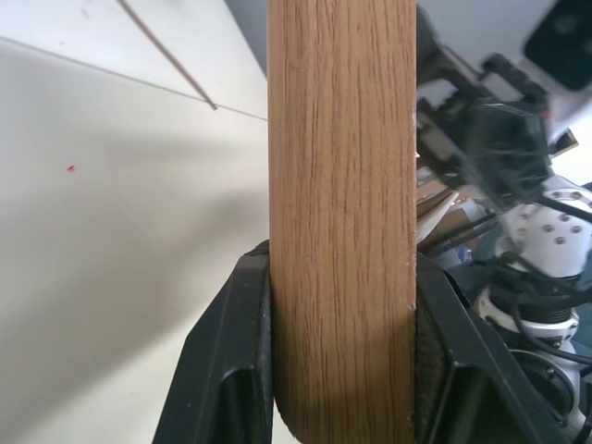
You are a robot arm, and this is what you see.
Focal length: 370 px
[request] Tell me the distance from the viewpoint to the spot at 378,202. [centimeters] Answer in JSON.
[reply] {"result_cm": 7.0}
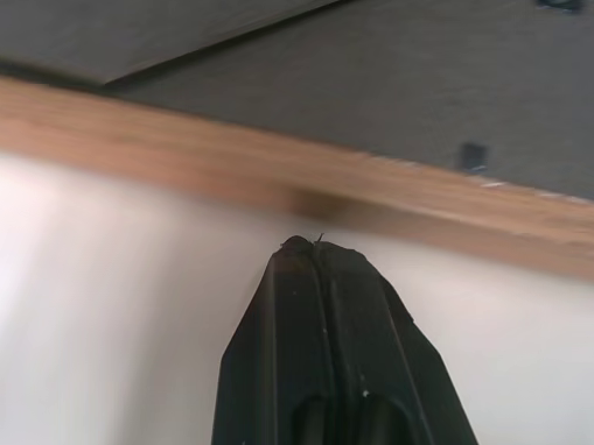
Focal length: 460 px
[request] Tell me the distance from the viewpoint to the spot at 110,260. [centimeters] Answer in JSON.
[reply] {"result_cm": 10.2}
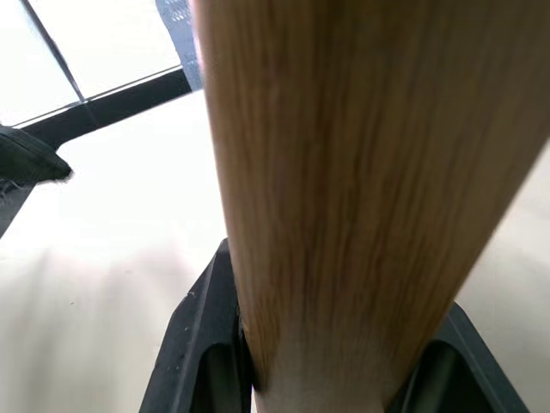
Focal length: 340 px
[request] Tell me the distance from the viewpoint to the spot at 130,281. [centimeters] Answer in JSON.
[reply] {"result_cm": 23.0}
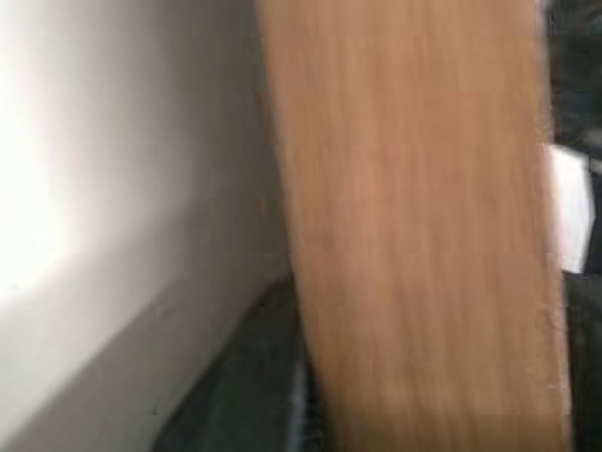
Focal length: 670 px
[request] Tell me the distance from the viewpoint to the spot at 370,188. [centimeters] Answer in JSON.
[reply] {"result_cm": 6.4}
